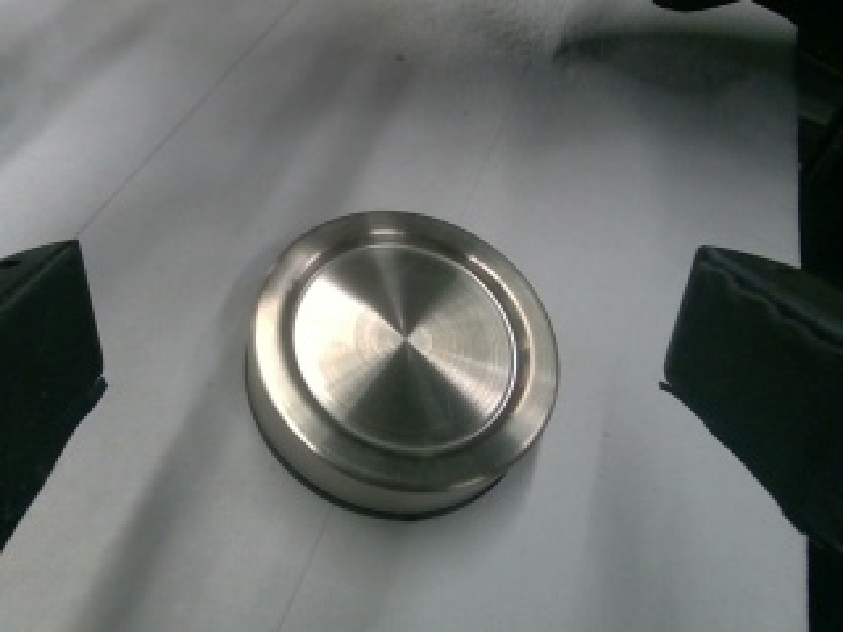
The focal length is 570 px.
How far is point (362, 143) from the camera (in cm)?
18.7
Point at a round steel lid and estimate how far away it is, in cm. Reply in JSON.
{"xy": [404, 348], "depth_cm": 13.0}
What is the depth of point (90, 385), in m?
0.08
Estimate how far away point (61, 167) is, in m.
0.16
